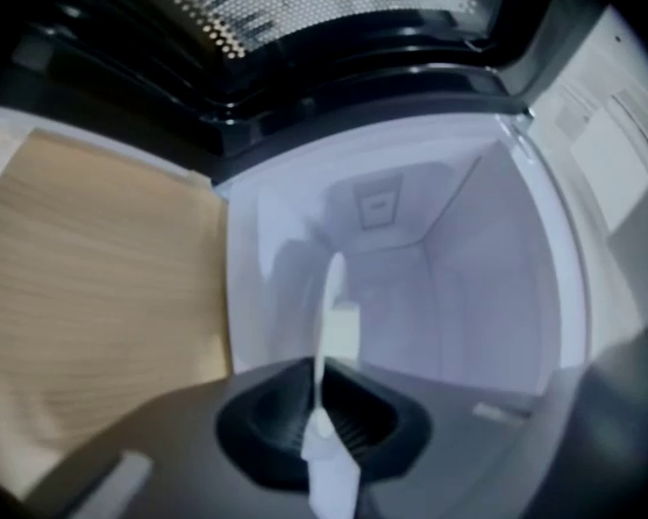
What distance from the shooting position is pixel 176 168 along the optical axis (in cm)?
8.4

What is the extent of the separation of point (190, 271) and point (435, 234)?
30.5cm

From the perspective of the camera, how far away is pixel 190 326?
86mm

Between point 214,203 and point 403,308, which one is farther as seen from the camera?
point 403,308

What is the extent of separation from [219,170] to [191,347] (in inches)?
4.57

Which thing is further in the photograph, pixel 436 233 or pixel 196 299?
pixel 436 233

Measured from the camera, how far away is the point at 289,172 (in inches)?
4.40

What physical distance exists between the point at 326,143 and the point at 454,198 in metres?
0.154

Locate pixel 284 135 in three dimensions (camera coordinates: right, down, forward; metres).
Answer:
(-0.022, -0.073, 0.090)

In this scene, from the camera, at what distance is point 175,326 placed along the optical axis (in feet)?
0.251

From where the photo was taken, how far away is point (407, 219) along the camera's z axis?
26.0 cm

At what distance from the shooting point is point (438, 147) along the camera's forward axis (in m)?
0.093

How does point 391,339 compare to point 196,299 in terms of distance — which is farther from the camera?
point 391,339

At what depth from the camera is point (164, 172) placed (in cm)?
8.2

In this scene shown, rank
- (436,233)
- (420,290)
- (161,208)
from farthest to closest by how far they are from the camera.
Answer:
(420,290)
(436,233)
(161,208)

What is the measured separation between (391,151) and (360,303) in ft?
0.933

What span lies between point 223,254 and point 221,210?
3.7 cm

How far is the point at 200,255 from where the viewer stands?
104mm

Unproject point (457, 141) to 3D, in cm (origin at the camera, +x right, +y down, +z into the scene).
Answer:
(8.7, -7.7, 8.7)

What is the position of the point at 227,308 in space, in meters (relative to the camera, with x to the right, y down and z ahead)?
(-0.071, 0.036, 0.116)

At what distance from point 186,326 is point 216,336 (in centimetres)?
2.4

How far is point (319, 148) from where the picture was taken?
101 mm

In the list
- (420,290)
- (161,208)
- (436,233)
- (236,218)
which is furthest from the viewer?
(420,290)
